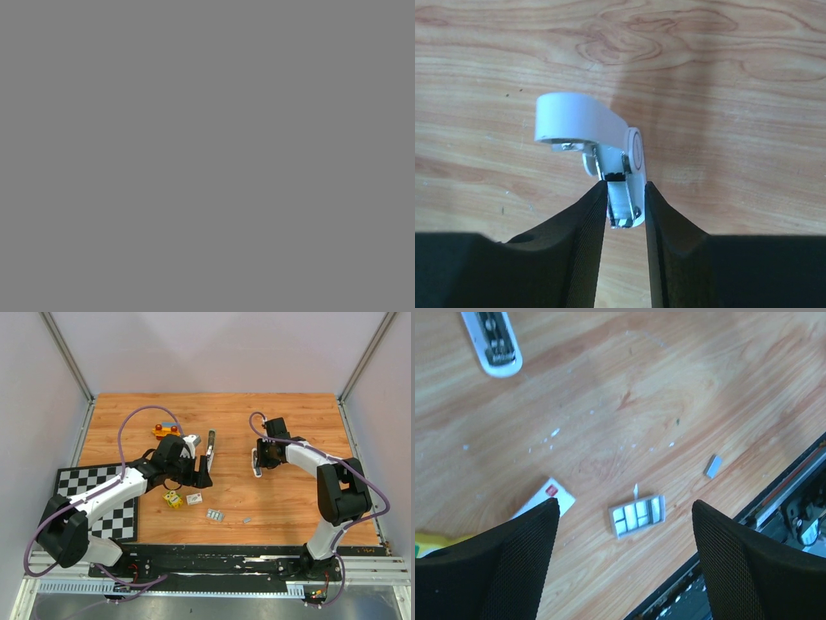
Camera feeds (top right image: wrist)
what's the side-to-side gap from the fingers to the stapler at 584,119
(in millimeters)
12 millimeters to the left
